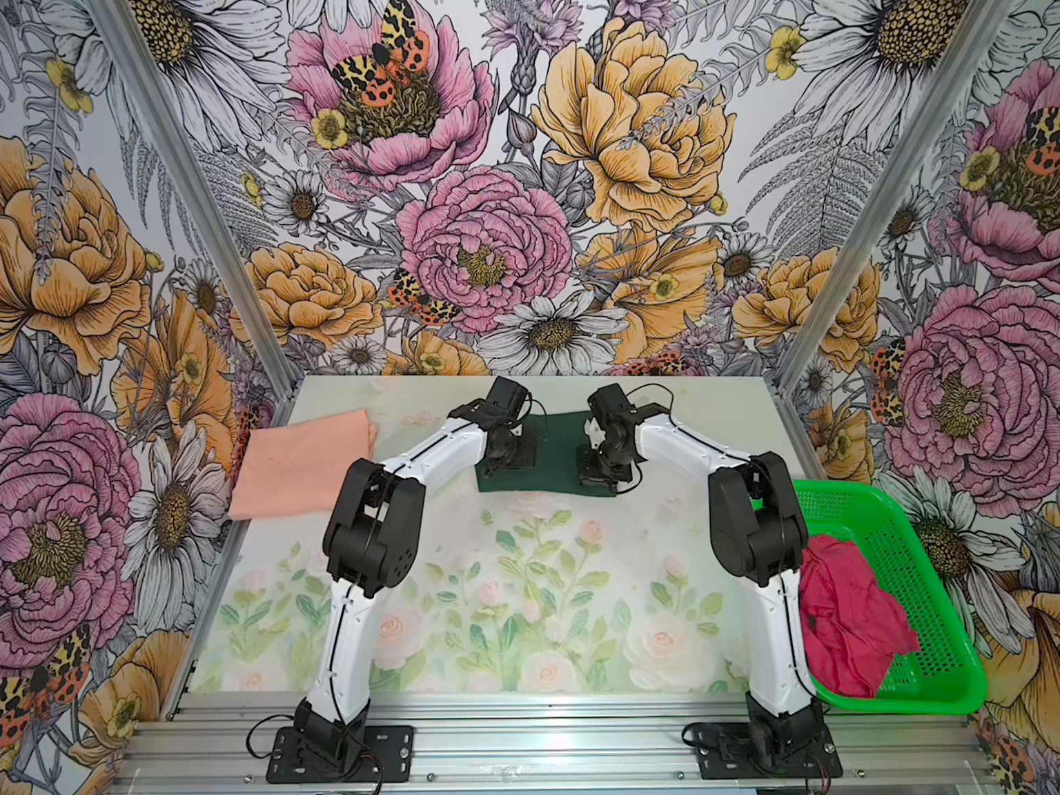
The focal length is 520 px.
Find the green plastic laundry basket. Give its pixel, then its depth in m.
(946, 675), 0.784 m
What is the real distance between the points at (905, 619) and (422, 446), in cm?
83.2
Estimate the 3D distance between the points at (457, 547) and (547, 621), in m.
0.210
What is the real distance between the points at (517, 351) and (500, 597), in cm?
56.3
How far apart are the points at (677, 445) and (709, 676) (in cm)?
41.0
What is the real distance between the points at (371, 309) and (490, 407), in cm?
45.4
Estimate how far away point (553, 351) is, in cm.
121.8
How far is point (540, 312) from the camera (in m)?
1.128
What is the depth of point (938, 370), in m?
0.833
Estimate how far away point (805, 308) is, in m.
1.128
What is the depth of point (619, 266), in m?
1.048
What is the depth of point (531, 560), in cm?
95.2
